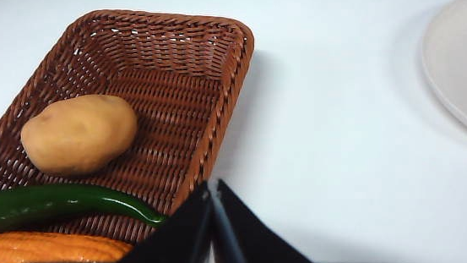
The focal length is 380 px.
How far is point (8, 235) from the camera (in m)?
0.265
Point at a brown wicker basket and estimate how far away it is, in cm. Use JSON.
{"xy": [189, 75], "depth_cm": 39.6}
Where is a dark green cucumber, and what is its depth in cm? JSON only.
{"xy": [36, 205], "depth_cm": 28.2}
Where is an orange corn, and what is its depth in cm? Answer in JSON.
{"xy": [46, 250], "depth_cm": 25.0}
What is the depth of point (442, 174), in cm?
30.4
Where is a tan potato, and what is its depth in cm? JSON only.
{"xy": [79, 134], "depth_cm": 29.7}
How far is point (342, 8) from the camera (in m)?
0.442
